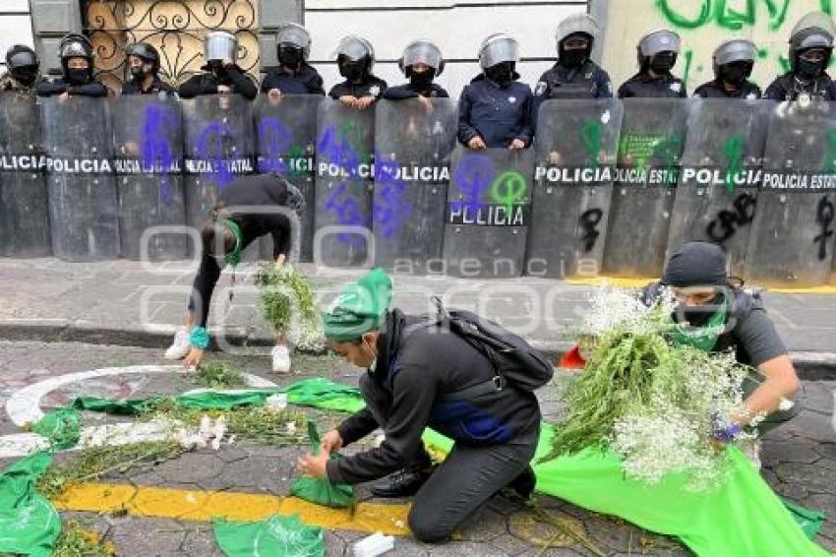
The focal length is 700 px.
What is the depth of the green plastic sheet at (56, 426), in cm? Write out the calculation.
Opposite edges: (31, 427), (81, 427)
Real size: about 26.5 cm
Size in the image = 81 - 31 = 50 px
Depth = focal length * real size / size in the image = 700 * 26.5 / 50 = 371.0 cm
